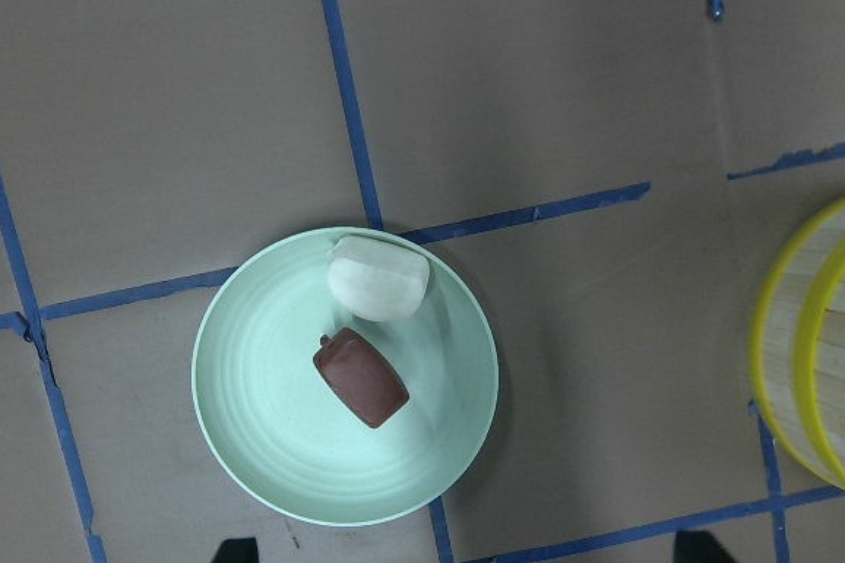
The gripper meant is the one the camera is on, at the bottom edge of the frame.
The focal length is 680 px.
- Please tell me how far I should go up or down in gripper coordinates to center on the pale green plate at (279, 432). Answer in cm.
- In the end effector's frame, the vertical correction needed to align with the pale green plate at (279, 432) is 6.0 cm down.
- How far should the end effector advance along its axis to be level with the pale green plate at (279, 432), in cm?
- That'd be 30.1 cm.
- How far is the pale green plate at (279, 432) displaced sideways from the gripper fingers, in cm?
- For the pale green plate at (279, 432): 10.4 cm left.
